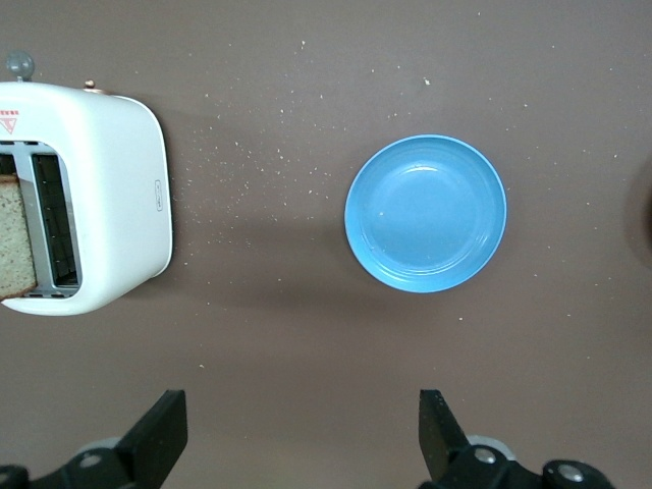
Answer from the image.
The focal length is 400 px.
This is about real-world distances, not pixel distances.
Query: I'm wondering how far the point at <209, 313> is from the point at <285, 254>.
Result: It's about 0.143 m.
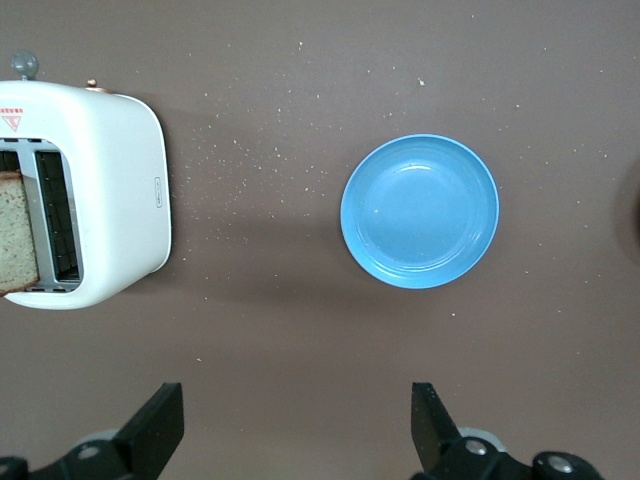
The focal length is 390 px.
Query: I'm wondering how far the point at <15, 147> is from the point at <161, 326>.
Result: It's about 0.306 m.
